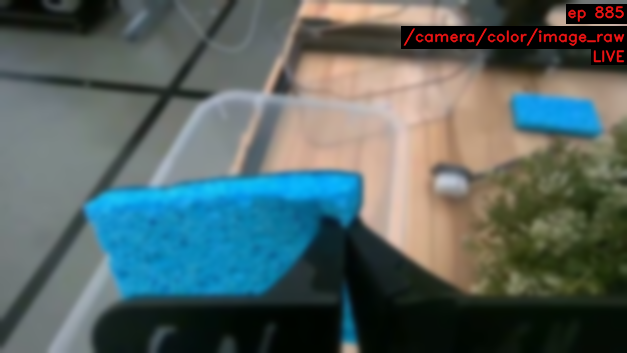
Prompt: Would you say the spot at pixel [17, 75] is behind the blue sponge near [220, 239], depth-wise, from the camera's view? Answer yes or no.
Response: Yes.

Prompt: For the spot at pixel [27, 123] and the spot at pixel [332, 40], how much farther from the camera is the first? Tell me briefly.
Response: Around 119.1 cm, I think.

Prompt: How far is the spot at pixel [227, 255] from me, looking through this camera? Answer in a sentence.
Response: I'd estimate 12.4 cm.

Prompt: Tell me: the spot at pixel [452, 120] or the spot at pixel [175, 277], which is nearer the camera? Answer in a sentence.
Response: The spot at pixel [175, 277] is closer to the camera.

